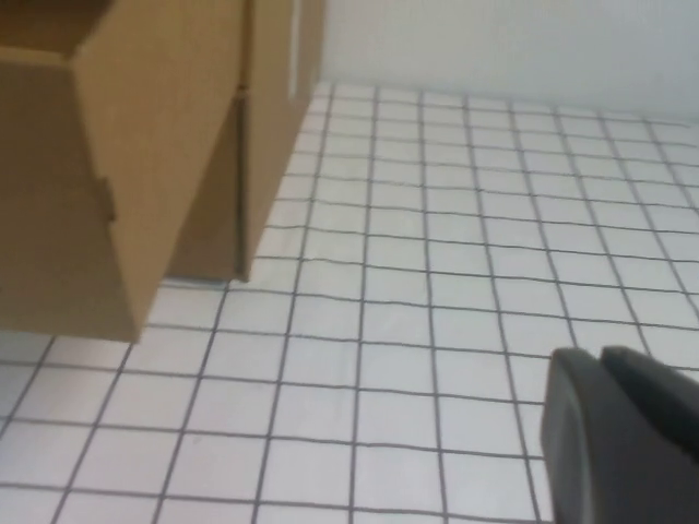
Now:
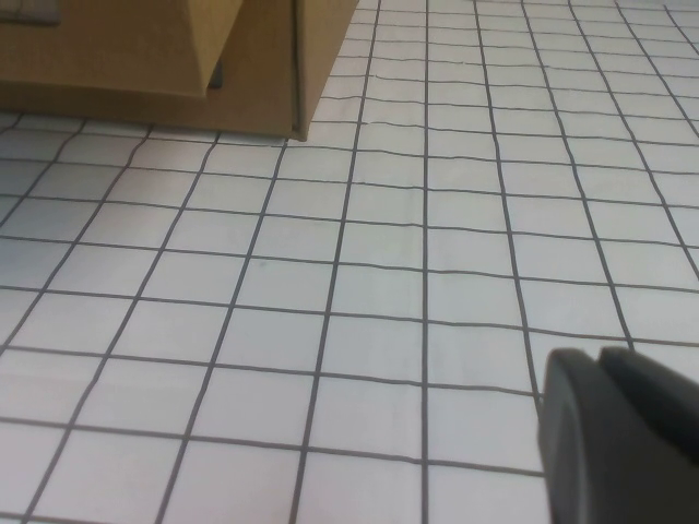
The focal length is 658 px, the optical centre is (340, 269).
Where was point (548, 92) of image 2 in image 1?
[483, 220]
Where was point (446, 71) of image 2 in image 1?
[387, 194]
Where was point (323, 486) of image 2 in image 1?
out of view
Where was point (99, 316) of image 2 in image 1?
[29, 511]
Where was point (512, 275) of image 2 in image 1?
[438, 451]
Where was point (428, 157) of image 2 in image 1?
[364, 302]
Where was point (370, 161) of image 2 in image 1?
[309, 307]
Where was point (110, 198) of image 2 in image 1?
[49, 358]
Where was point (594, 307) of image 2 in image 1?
[513, 489]
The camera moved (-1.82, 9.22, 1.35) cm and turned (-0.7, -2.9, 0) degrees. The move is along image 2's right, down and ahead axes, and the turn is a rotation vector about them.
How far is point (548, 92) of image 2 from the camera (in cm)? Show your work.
Same point in image 1: (483, 220)
Lens distortion: small
Without the rotation = (483, 220) rotated by (0.7, 2.9, 0) degrees = (518, 211)
Disparity in y = 211 - 92 = 119 px
Pixels from centre = 211 - 269 = -58 px
Depth = (focal length * move down - pixels from centre * move ahead) / disparity = (658 * 9.22 - (-58) * 1.35) / 119 = (6066.76 - (-78.3)) / 119 = 6145.06 / 119 = 51.6 cm
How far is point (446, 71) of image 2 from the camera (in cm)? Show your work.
Same point in image 1: (387, 194)
Lens distortion: small
Without the rotation = (387, 194) rotated by (0.7, 2.9, 0) degrees = (421, 185)
Disparity in y = 185 - 71 = 114 px
Pixels from centre = 185 - 269 = -84 px
Depth = (focal length * move down - pixels from centre * move ahead) / disparity = (658 * 9.22 - (-84) * 1.35) / 114 = (6066.76 - (-113.4)) / 114 = 6180.16 / 114 = 54.2 cm
